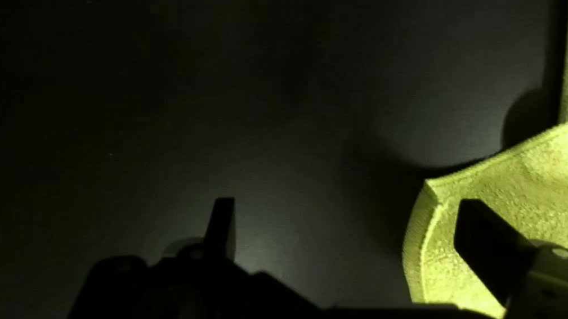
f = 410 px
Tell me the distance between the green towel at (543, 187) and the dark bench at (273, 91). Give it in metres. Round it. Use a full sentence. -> distance from the green towel at (543, 187) to the dark bench at (273, 91) is roughly 0.18 metres
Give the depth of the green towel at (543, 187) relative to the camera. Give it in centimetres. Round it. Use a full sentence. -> The depth of the green towel at (543, 187) is 26 centimetres.
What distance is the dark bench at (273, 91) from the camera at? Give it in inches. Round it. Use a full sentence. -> The distance between the lens and the dark bench at (273, 91) is 11 inches.
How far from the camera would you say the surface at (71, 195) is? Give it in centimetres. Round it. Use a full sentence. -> The distance from the camera to the surface at (71, 195) is 31 centimetres.
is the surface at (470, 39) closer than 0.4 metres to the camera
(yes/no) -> yes
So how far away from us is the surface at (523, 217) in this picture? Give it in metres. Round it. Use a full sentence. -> Relative to the camera, the surface at (523, 217) sits at a depth of 0.24 metres.
